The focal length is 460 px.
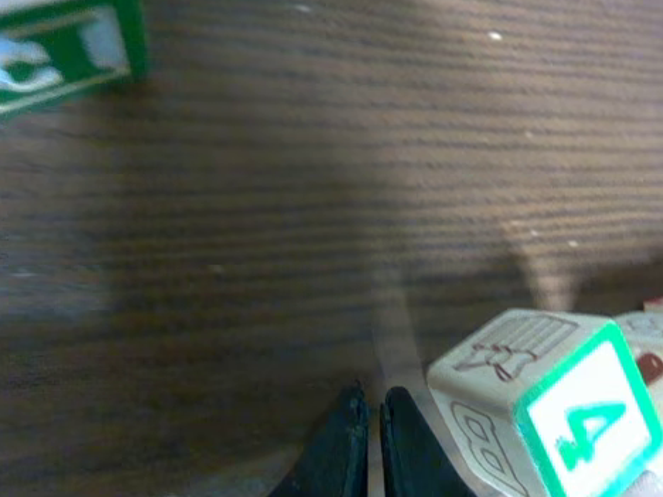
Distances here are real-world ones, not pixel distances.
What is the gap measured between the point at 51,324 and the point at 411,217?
0.236 feet

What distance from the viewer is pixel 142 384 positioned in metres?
0.09

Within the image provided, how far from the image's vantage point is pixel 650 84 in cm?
13.1

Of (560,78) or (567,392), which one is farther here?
(560,78)

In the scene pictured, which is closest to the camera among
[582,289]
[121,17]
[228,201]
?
[121,17]

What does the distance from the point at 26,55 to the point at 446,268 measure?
0.09 metres

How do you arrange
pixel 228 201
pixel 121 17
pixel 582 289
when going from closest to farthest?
pixel 121 17 → pixel 228 201 → pixel 582 289

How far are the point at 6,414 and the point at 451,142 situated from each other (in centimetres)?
10.1

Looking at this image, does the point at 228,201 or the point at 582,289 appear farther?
the point at 582,289

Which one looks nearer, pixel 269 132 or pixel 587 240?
pixel 269 132

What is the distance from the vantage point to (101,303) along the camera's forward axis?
0.09m

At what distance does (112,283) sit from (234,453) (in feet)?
0.13

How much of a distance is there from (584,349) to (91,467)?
0.09 m

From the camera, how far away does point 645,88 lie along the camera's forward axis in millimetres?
130

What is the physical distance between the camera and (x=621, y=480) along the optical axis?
0.08 metres

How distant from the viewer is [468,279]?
0.11 metres

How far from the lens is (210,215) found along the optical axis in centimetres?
9.1

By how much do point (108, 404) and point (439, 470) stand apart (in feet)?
0.19

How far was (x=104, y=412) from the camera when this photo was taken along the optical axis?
0.275ft

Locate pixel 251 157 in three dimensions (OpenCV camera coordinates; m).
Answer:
(-0.016, -0.018, 0.094)

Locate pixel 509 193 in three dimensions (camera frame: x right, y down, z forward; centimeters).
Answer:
(4.5, -1.4, 11.3)

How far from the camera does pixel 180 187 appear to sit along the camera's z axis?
9.0cm

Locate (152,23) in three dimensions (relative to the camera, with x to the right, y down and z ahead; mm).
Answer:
(-34, -43, 90)
